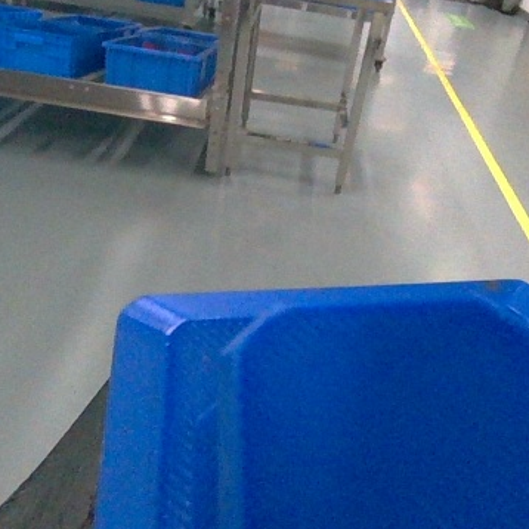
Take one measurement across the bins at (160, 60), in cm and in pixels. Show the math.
Physical span ≈ 41.4 cm
Opposite edges: (106, 54), (214, 66)
Apparent span = √((214 - 106)² + (66 - 54)²) = 109 px
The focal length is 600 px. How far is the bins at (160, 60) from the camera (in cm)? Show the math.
Depth = focal length × physical span / apparent span = 600 × 41.4 / 109 = 227.9 cm
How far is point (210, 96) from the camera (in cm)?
228.2
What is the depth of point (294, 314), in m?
0.063
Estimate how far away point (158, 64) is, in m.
2.129
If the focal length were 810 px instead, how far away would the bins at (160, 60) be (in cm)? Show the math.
Depth = focal length × physical span / apparent span = 810 × 41.4 / 109 = 307.7 cm
